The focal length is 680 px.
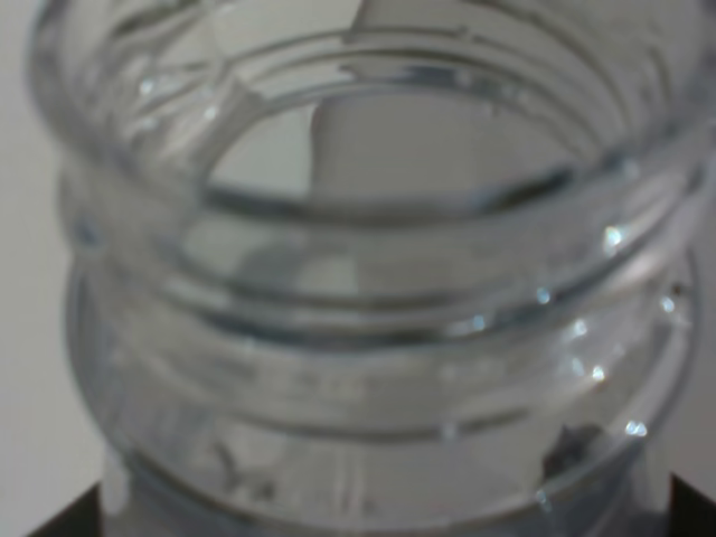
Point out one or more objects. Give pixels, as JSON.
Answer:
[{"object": "bottle", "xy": [369, 280]}]

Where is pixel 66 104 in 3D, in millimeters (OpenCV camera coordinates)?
(-105, -59, 247)

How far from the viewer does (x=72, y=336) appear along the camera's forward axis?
26.3 cm

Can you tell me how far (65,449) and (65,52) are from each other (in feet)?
0.506

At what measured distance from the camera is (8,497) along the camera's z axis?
261 mm

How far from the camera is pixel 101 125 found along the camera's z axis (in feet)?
0.839

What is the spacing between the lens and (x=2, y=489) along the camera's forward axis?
259mm

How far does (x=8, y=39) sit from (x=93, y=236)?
0.073 m

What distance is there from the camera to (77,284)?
0.262m

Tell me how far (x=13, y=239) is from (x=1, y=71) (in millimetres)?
57

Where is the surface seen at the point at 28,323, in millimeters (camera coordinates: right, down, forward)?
(-122, 20, 253)

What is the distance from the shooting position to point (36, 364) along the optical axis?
0.848 ft

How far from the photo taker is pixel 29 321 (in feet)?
0.831

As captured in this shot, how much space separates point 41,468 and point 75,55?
15.9 cm

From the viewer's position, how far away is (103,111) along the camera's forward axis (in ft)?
0.842
